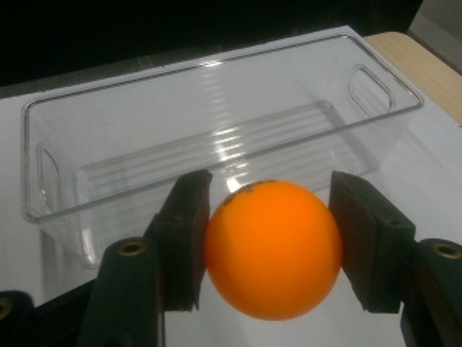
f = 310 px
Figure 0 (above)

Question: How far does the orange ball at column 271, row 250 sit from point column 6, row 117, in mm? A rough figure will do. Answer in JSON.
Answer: {"result_mm": 333}

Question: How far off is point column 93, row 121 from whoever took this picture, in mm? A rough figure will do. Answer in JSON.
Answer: {"result_mm": 241}

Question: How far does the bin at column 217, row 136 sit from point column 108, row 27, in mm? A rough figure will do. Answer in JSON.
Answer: {"result_mm": 1128}

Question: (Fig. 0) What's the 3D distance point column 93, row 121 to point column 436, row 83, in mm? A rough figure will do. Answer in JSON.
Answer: {"result_mm": 386}

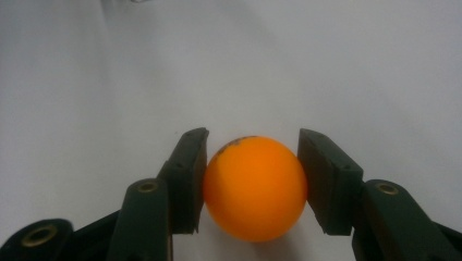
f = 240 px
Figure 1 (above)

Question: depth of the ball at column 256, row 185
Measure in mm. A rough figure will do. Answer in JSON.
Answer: {"result_mm": 66}

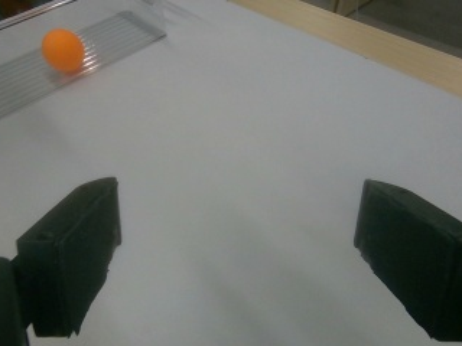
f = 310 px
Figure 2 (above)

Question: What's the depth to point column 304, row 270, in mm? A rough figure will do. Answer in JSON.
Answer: {"result_mm": 196}

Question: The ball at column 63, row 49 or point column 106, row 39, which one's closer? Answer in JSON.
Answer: {"result": "ball at column 63, row 49"}

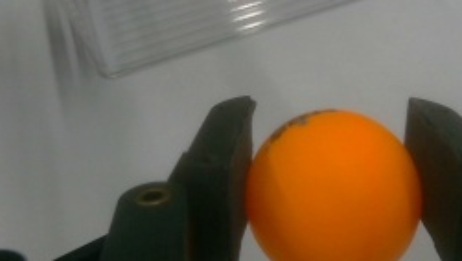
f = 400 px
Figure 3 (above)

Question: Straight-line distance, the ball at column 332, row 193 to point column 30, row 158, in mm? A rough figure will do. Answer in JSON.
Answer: {"result_mm": 208}

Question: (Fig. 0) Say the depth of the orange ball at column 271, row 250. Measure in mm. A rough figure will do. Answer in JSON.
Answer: {"result_mm": 65}

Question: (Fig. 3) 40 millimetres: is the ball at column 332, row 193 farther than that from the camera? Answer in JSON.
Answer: {"result": true}

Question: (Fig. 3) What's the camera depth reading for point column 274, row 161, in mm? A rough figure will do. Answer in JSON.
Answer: {"result_mm": 74}

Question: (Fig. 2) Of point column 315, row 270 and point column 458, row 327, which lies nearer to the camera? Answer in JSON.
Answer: {"result": "point column 458, row 327"}

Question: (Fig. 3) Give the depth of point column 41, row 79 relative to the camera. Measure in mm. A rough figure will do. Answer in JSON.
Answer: {"result_mm": 263}

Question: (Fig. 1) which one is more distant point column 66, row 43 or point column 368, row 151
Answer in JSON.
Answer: {"result": "point column 66, row 43"}

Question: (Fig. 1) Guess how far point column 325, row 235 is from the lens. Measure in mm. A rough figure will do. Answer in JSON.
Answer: {"result_mm": 121}

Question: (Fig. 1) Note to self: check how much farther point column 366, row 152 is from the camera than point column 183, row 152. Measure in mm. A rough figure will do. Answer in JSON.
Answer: {"result_mm": 63}

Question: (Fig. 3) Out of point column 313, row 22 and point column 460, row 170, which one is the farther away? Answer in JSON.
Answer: {"result": "point column 313, row 22"}

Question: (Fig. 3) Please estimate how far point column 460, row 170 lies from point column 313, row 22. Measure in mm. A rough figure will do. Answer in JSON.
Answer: {"result_mm": 221}

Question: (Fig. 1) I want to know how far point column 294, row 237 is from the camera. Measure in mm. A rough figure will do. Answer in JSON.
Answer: {"result_mm": 120}

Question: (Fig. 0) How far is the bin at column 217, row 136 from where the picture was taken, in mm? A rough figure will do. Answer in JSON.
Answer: {"result_mm": 290}

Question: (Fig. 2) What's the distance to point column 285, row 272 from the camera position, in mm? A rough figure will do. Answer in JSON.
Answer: {"result_mm": 195}

